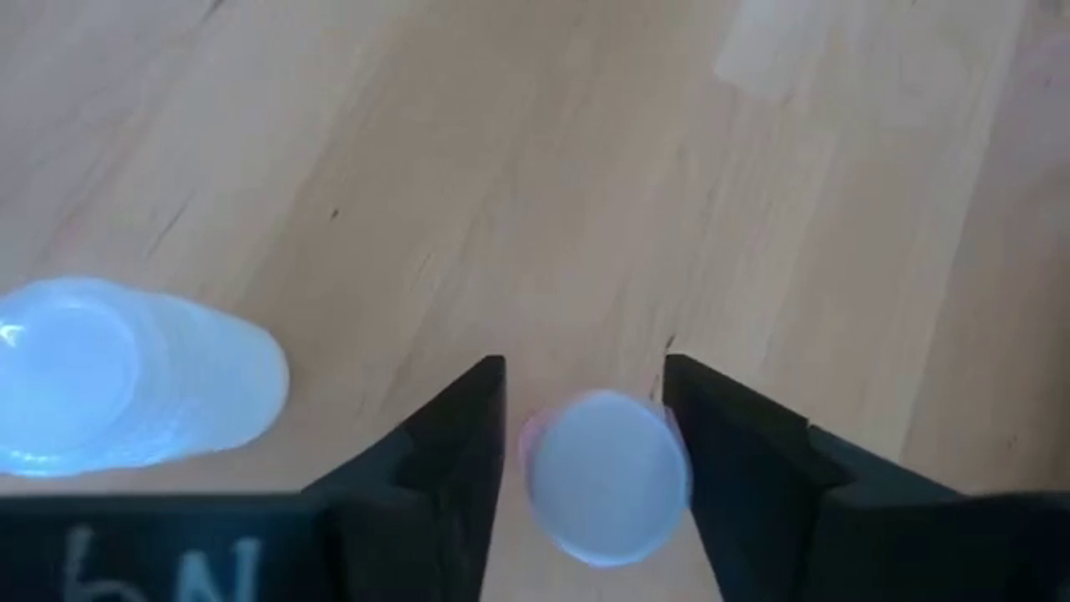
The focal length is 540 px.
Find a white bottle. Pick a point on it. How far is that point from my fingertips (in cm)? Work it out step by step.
Where the fingertips would meet: pixel (586, 387), depth ≈ 10.9 cm
White bottle: pixel (146, 378), depth ≈ 8.7 cm
Ahead = object depth - fingertip depth = 8.7 - 10.9 = -2.2 cm
Right of the fingertips ≈ -7.3 cm
Down from the fingertips ≈ -0.5 cm
Total distance = sqrt(ahead^2 + right^2 + down^2) = sqrt((-2.2)^2 + (-7.3)^2 + (-0.5)^2) = 7.6 cm
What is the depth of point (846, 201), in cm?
17.2
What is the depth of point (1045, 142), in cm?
18.4
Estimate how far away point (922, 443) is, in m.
0.157
